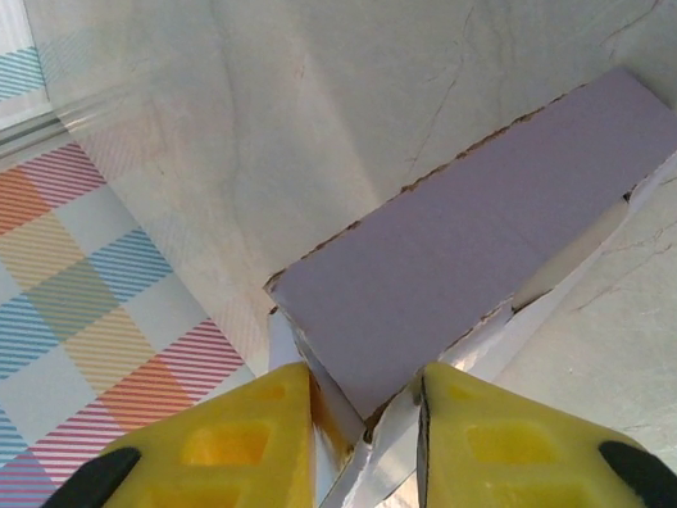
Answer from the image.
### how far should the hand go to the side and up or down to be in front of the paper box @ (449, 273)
1.6 cm to the right / 1.7 cm up

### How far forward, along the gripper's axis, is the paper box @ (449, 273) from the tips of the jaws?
roughly 1.4 cm

